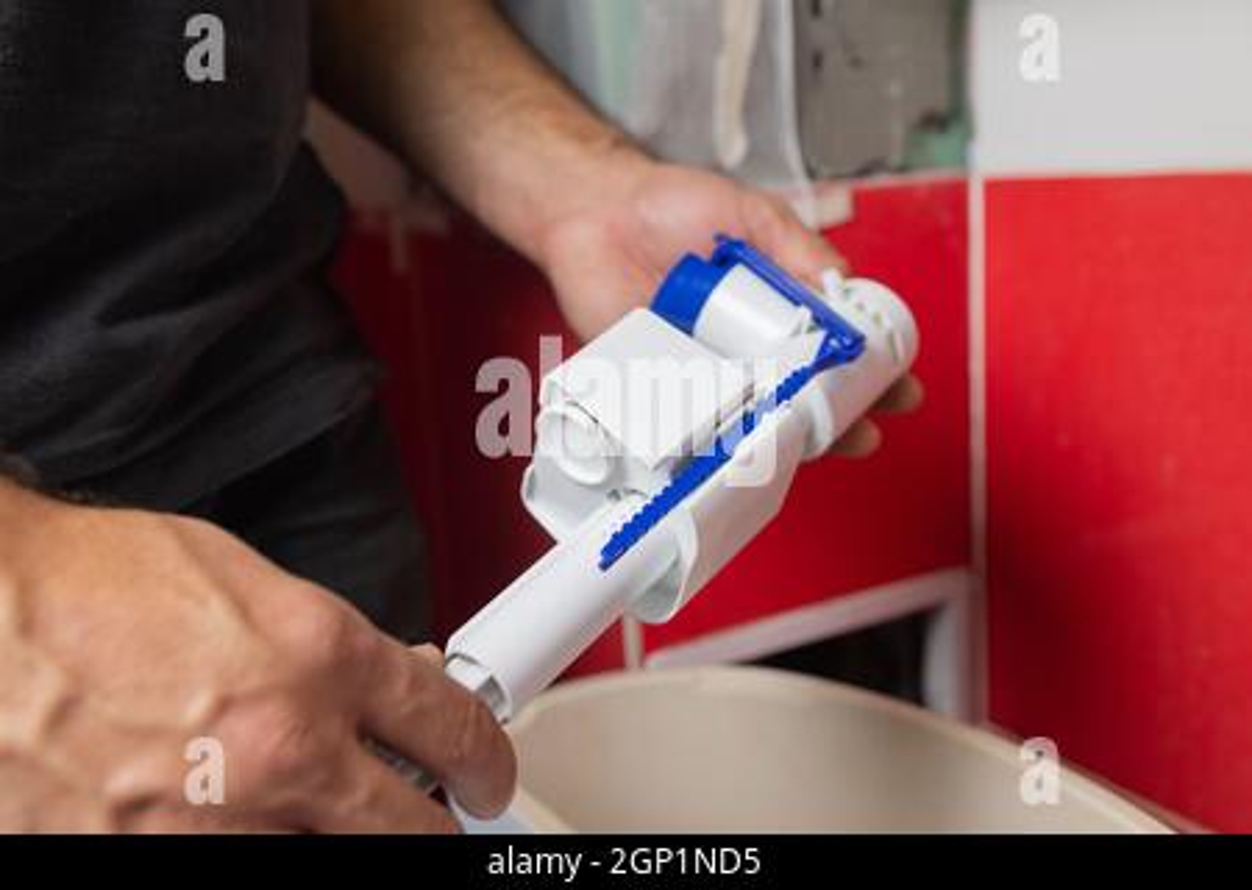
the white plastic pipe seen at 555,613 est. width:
1.3 inches.
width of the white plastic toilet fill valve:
3.7 inches.
